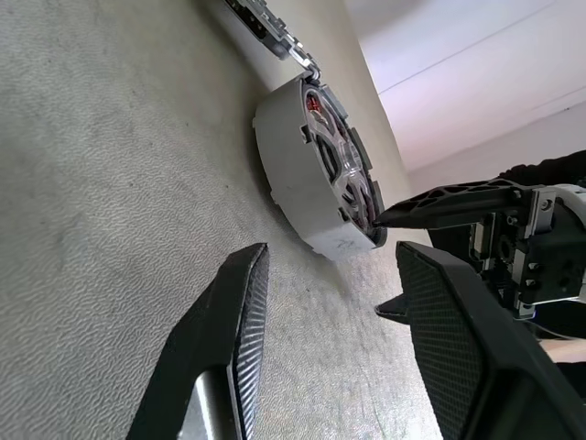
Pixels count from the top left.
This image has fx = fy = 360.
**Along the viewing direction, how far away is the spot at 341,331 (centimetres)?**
17.1 centimetres

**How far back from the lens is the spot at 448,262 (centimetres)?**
7.9 centimetres

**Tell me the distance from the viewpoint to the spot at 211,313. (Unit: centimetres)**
6.9 centimetres

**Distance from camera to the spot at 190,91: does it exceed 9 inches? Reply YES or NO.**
NO

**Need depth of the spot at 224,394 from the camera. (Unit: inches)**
2.4 inches

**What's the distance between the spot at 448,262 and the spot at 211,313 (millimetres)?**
51 millimetres

